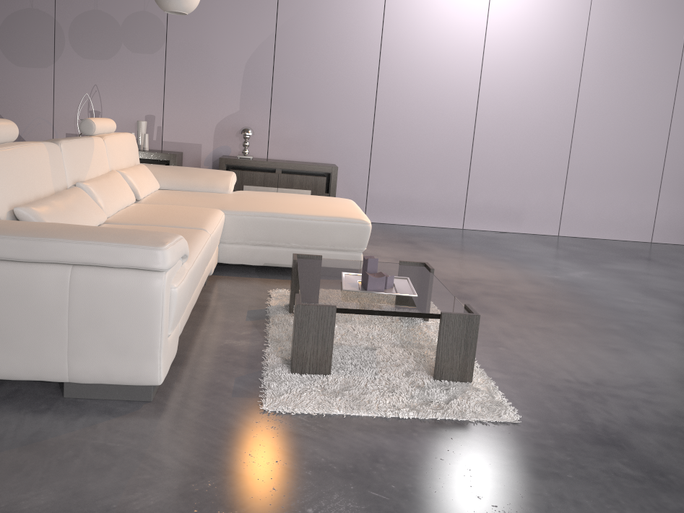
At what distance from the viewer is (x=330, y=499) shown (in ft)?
5.51

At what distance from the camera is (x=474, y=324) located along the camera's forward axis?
2.45 m

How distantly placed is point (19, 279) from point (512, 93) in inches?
207

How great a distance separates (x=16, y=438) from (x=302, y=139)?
15.2 feet

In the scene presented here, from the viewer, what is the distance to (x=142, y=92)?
232 inches

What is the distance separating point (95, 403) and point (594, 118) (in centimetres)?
569

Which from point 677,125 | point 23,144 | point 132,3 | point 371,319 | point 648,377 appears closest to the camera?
point 23,144

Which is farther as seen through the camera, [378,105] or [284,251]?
[378,105]

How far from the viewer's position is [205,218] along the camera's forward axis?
333 centimetres

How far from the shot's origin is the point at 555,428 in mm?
2207

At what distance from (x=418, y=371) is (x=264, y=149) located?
3.99 m

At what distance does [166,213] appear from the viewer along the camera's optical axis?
11.1 ft

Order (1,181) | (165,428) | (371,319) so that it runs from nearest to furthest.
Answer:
(165,428) < (1,181) < (371,319)

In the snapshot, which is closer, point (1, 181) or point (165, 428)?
point (165, 428)

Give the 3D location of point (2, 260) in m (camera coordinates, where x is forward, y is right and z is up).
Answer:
(1.98, -1.06, -0.01)

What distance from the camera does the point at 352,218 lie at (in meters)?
3.86

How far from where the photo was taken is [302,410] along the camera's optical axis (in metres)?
2.15

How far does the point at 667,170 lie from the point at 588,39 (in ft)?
5.17

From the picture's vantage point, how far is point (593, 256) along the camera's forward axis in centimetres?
555

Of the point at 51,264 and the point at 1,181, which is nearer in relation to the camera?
the point at 51,264

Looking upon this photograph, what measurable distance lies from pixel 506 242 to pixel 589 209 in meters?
1.23

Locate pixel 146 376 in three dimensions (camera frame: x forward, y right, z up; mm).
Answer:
(2076, -630, -384)

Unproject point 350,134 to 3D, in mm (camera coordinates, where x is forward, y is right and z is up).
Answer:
(6140, 84, 1185)
